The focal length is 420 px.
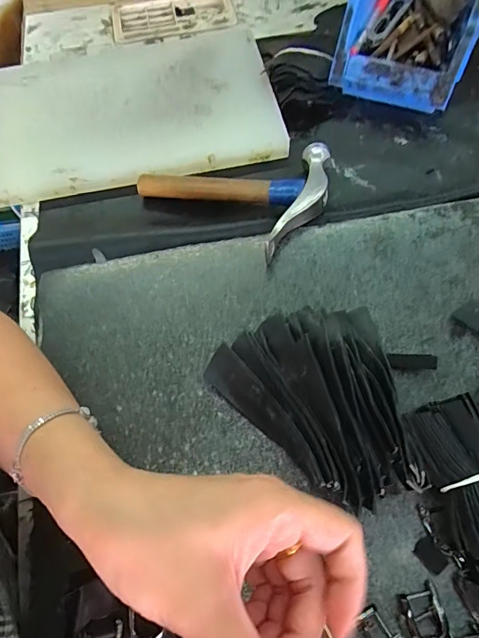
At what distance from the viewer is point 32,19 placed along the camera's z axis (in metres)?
0.568

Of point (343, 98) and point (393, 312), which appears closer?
point (393, 312)

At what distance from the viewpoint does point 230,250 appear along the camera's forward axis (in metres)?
0.364

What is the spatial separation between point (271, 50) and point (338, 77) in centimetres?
8.8

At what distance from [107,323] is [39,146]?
0.222m

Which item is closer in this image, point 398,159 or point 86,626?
point 86,626

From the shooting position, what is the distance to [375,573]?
232mm

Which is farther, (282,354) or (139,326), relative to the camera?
(139,326)

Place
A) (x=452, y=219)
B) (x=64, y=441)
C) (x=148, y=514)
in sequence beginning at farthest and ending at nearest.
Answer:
(x=452, y=219)
(x=64, y=441)
(x=148, y=514)

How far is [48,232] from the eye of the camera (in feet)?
1.307

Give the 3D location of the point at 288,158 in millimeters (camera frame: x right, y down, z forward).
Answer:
(49, -156, 436)

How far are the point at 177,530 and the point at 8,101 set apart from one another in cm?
49.9

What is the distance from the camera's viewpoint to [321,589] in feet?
0.554

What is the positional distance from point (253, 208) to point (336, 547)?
11.73 inches

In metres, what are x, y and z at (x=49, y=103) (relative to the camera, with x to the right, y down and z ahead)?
(-0.202, -0.224, 0.480)

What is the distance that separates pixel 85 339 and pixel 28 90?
1.079 ft

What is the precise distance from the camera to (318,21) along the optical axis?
1.747 ft

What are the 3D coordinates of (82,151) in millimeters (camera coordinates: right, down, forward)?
(-153, -159, 434)

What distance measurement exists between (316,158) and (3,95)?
1.131ft

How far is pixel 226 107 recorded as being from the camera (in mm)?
452

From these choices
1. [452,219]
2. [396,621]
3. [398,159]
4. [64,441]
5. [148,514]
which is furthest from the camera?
[398,159]

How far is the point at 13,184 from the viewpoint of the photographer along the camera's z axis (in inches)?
16.30

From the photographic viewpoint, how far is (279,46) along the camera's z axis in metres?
0.488
